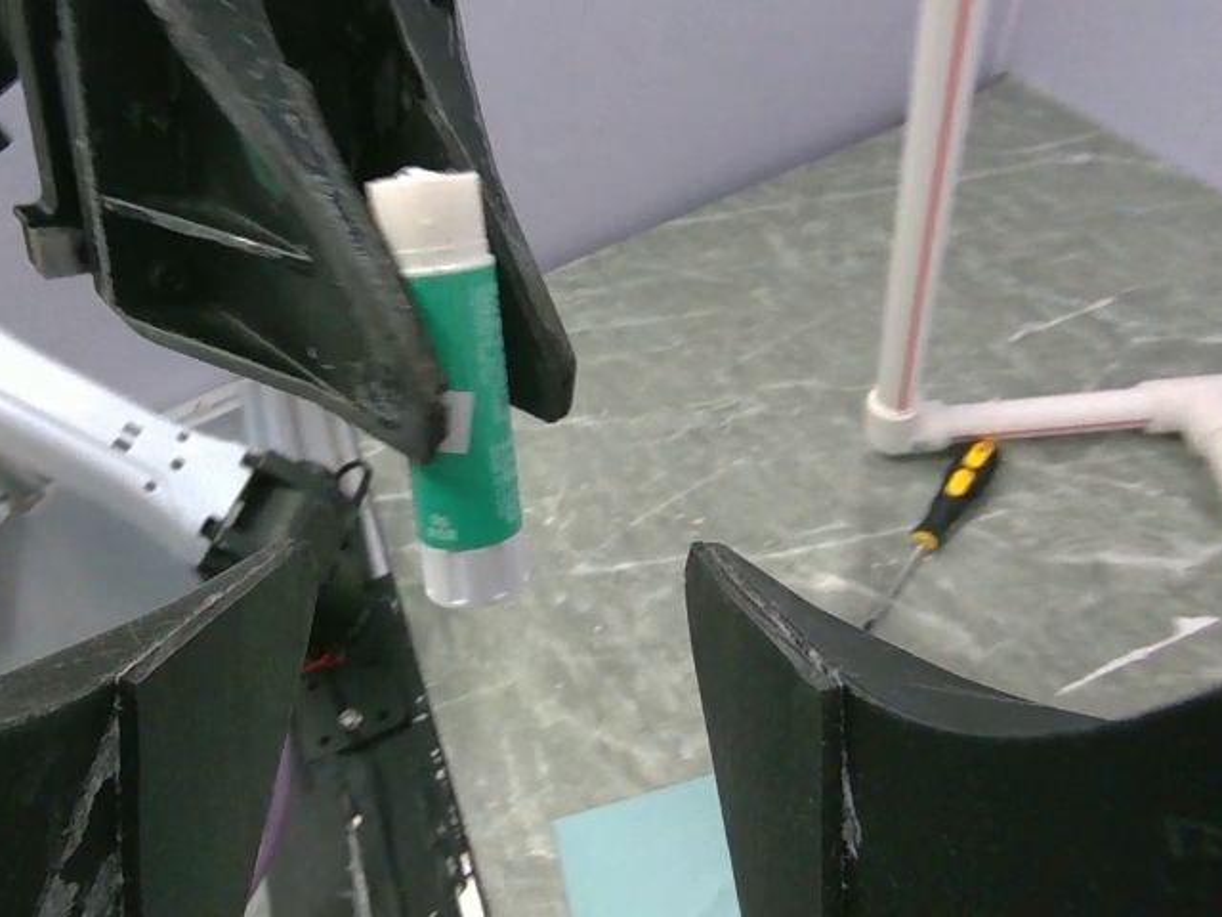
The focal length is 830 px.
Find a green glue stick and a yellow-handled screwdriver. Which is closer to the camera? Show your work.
Green glue stick: at (426, 205), depth ≈ 12.8 cm
Yellow-handled screwdriver: at (976, 457), depth ≈ 52.0 cm
Depths: 12.8 < 52.0
Closer: green glue stick
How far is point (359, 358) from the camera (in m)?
0.13
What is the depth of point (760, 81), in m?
0.74
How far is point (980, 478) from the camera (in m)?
0.52
